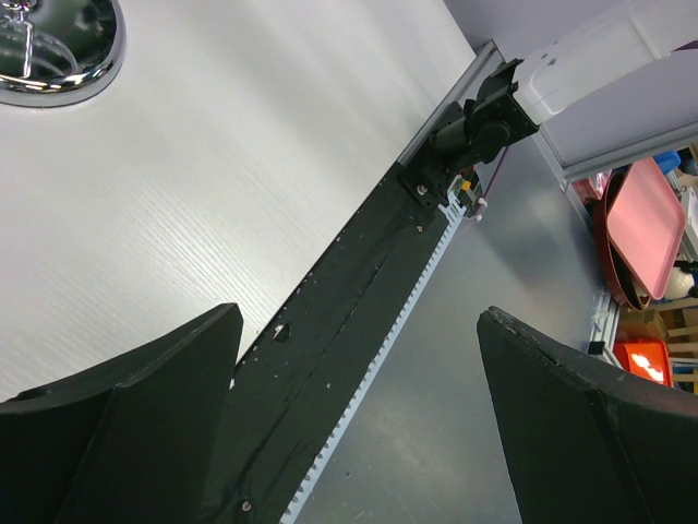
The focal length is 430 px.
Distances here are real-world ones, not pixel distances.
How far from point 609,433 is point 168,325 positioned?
0.328 m

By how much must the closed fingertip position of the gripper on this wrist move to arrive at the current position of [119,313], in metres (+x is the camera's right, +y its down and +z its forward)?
(-0.177, 0.019, 0.168)

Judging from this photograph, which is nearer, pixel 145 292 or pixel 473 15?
pixel 145 292

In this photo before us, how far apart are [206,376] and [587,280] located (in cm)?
84.9

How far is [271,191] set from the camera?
41.8 centimetres

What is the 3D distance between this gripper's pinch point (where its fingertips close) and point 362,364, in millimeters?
308

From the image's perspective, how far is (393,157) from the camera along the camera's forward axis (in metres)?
0.538

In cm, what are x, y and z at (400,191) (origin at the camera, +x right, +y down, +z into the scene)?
(5.8, -8.9, 53.3)

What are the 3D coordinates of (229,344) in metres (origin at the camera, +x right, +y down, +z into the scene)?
(-0.041, 0.027, 0.139)

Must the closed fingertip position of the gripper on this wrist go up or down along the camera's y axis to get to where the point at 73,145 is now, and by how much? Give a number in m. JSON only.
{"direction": "up", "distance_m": 0.107}

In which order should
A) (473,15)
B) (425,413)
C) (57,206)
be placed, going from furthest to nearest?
1. (473,15)
2. (425,413)
3. (57,206)

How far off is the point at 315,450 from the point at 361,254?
20.4 centimetres

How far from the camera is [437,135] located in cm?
56.3

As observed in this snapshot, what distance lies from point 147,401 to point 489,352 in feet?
0.327

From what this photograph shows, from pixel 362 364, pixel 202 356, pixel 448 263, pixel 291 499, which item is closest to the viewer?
pixel 202 356

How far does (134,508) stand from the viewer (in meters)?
0.083

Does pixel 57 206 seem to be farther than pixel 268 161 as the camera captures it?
No

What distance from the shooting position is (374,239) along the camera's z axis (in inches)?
19.26

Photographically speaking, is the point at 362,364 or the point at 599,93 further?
the point at 599,93

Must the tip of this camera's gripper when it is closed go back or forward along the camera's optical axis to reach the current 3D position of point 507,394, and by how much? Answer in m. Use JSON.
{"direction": "back", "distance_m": 0.029}

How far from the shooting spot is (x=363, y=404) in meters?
0.438

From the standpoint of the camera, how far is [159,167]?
35.4 centimetres

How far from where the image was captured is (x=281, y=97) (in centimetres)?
44.7

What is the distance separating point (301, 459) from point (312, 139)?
1.054 ft

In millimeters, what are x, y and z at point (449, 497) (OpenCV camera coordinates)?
(111, 272, 490)

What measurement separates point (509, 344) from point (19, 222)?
326 millimetres

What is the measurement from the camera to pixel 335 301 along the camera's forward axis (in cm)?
44.0
